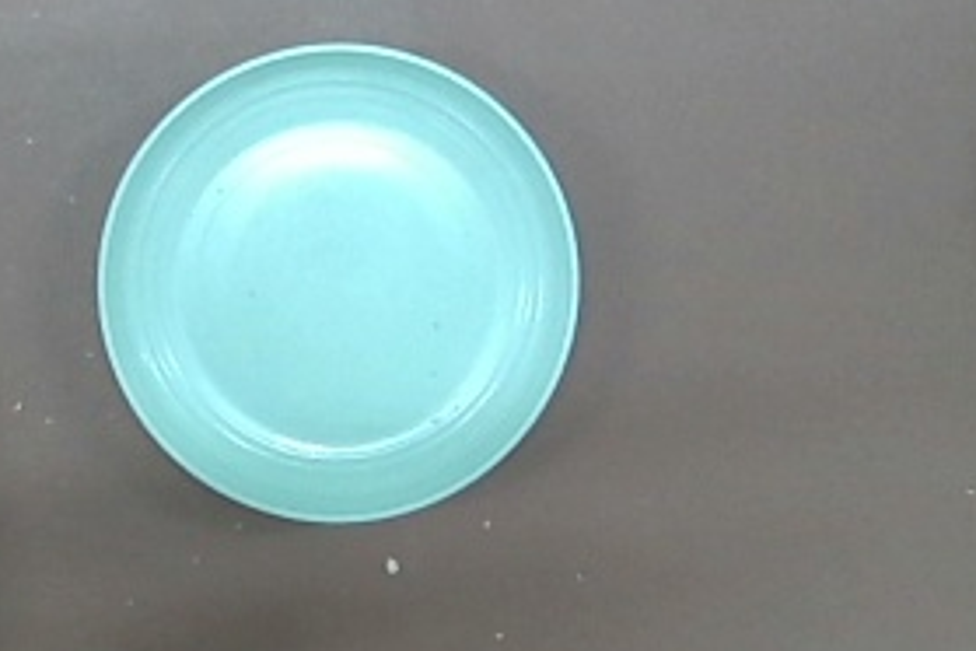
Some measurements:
Input: Hey, how wide's the plate near (x=341, y=239)? Answer in inches. A rough figure will do. Answer in JSON.
Output: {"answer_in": 8}
